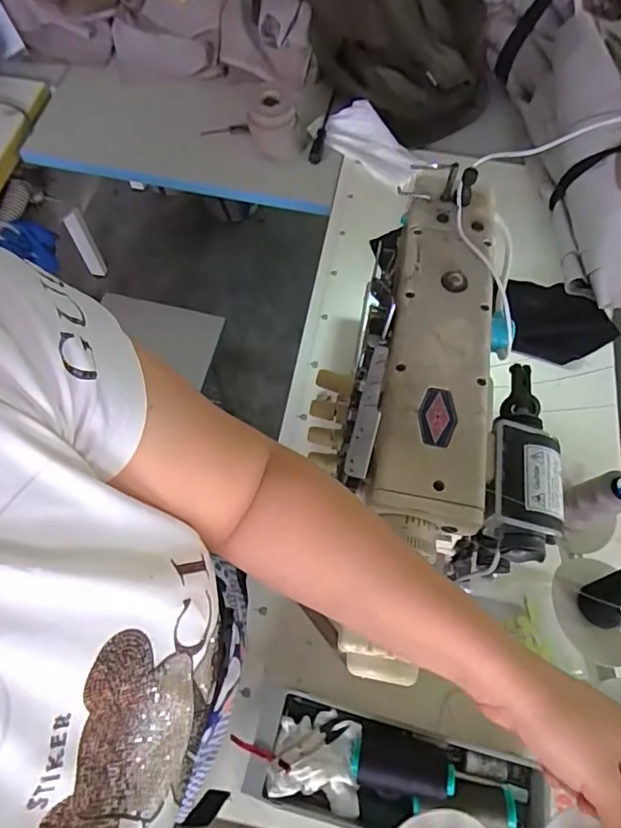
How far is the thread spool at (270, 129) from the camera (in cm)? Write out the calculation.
Edges: (274, 89), (274, 160)
Actual size ≈ 14.3 cm
Size in pixels = 160 − 89 = 71 px
Focal length ≈ 510 px
Depth = focal length × actual size ÷ size in pixels = 510 × 14.3 ÷ 71 = 102.7 cm
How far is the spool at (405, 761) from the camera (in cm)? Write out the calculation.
Edges: (357, 752), (454, 773)
Actual size ≈ 11.6 cm
Size in pixels = √((454 − 357)² + (773 − 752)²) = 99 px
Depth = focal length × actual size ÷ size in pixels = 510 × 11.6 ÷ 99 = 59.8 cm
